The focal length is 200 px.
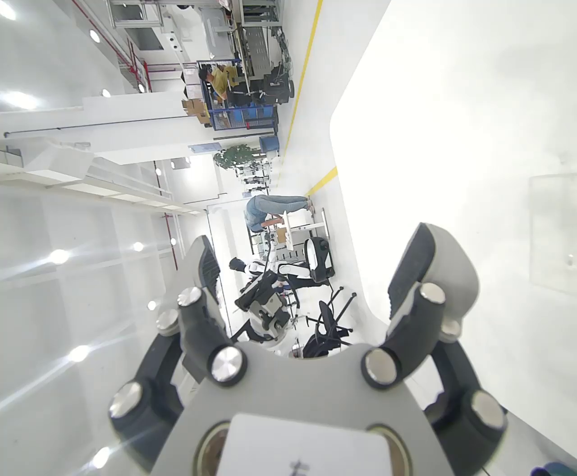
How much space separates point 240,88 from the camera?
3.66 metres

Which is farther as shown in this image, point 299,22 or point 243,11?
point 243,11

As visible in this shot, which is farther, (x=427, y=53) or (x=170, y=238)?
(x=170, y=238)

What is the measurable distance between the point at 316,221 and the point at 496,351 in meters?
3.25

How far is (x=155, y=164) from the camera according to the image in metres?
5.95

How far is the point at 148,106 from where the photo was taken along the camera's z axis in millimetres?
4020

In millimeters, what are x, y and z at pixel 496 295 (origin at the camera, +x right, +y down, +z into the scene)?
(225, 86, 238)

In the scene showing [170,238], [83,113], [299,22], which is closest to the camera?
[299,22]

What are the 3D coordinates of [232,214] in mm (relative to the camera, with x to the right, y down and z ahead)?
(-2357, -266, 6488)

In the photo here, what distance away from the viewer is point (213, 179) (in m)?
6.32

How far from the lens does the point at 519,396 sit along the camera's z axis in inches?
9.14

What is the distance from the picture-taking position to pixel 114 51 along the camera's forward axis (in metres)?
4.80

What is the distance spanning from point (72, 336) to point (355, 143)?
4945 mm

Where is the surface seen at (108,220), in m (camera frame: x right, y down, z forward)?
(-4.255, -0.042, 4.336)

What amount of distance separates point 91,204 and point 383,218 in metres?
5.76

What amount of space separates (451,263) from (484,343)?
0.30 meters

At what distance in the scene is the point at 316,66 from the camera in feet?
7.33

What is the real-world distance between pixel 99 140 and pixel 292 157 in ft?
12.24

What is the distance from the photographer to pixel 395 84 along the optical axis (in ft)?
1.07

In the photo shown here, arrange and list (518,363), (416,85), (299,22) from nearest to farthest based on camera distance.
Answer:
(518,363)
(416,85)
(299,22)

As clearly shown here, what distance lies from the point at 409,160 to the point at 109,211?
19.998ft

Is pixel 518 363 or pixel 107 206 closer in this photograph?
pixel 518 363

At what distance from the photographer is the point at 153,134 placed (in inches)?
162.10
